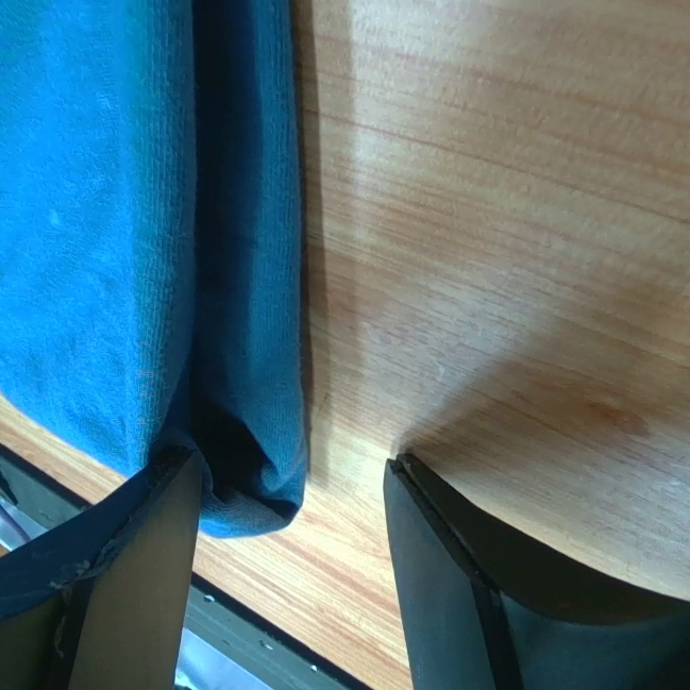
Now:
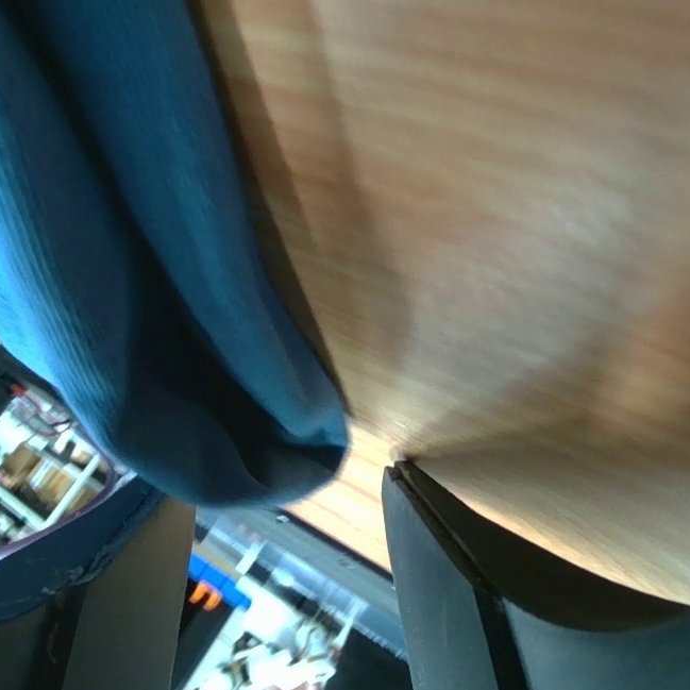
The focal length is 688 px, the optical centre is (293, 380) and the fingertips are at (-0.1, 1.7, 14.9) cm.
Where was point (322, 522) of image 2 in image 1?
[252, 597]
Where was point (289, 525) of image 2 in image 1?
[214, 605]
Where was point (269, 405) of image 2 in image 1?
[265, 445]
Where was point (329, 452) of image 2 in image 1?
[286, 507]
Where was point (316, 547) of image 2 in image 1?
[236, 628]
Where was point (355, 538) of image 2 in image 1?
[282, 612]
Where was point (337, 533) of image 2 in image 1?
[262, 608]
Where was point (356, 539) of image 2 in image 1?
[283, 613]
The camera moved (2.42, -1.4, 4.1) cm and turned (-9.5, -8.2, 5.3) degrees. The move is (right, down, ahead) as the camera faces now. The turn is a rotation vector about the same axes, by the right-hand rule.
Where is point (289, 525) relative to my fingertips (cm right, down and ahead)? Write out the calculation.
Same point in image 1: (214, 605)
Lens distortion: small
Without the rotation = (214, 605) rotated by (9.5, 8.2, -5.3) degrees = (329, 485)
Parallax in x = 329 − 289 = 40 px
Pixels from centre = 329 − 293 = 36 px
Depth = (focal length × move right − pixels from centre × move ahead) / parallax = (688 × 2.42 − 36 × 4.1) / 40 = (1664.96 − 147.6) / 40 = 1517.36 / 40 = 37.9 cm
Right of the camera = (x − centre x) × depth / focal length = (289 − 293) × 37.9 / 688 = -0.2 cm
Down from the camera = (y − centre y) × depth / focal length = (525 − 380) × 37.9 / 688 = 8.0 cm
From the fingertips = (right, down, depth) − fingertips = (-0.2, 8.0, 37.9) − (-0.1, 1.7, 14.9) = (-0.1, 6.3, 23.0) cm
Would the fingertips close on that exact spot? no
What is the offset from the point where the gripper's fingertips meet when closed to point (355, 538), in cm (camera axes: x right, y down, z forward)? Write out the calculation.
Same point in image 1: (282, 612)
Lens distortion: small
Without the rotation = (282, 612) rotated by (9.5, 8.2, -5.3) degrees = (395, 488)
Parallax in y = 488 − 538 = -50 px
Pixels from centre = 488 − 380 = 108 px
Depth = (focal length × move down − pixels from centre × move ahead) / parallax = (688 × (-1.4) − 108 × 4.1) / (-50) = (-963.2 − 442.8) / (-50) = -1406 / (-50) = 28.1 cm
Right of the camera = (x − centre x) × depth / focal length = (355 − 293) × 28.1 / 688 = 2.5 cm
Down from the camera = (y − centre y) × depth / focal length = (538 − 380) × 28.1 / 688 = 6.5 cm
From the fingertips = (right, down, depth) − fingertips = (2.5, 6.5, 28.1) − (-0.1, 1.7, 14.9) = (2.6, 4.8, 13.2) cm
Would the fingertips close on that exact spot? no
